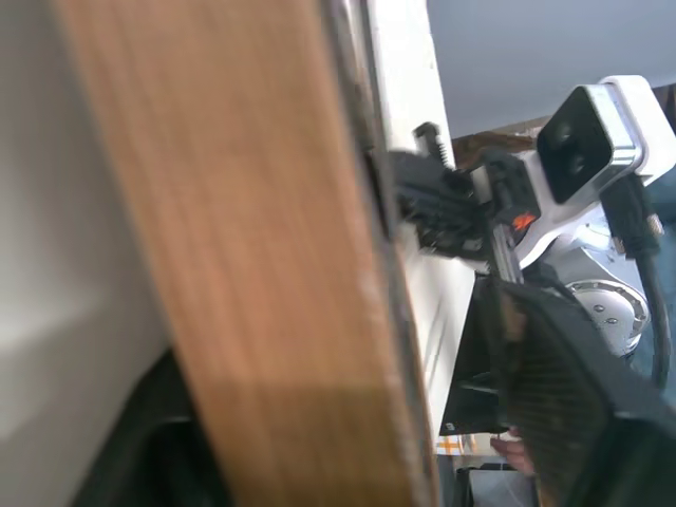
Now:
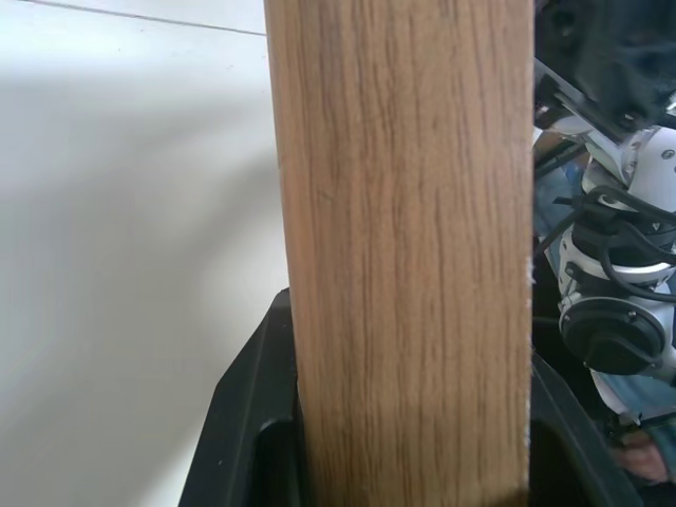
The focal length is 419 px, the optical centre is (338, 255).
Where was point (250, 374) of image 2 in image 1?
on the gripper
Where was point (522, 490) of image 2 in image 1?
on the gripper
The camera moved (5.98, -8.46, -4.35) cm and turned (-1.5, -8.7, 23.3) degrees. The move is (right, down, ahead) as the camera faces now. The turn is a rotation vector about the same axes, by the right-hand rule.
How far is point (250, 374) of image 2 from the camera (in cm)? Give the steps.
Same point in image 1: it moves with the camera, so can't triangulate
Depth by eye ~ 6.8 cm
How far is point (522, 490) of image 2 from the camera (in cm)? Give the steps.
Same point in image 1: it moves with the camera, so can't triangulate
Depth by eye ~ 5.9 cm
